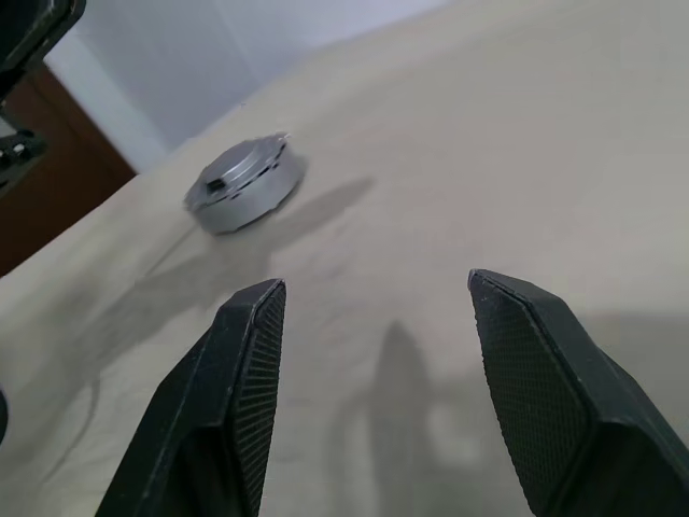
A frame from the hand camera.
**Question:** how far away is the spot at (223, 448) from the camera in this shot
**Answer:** about 6.0 centimetres

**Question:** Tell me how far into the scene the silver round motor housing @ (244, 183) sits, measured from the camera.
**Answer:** about 30.1 centimetres

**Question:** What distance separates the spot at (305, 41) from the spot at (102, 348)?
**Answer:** about 76.1 centimetres

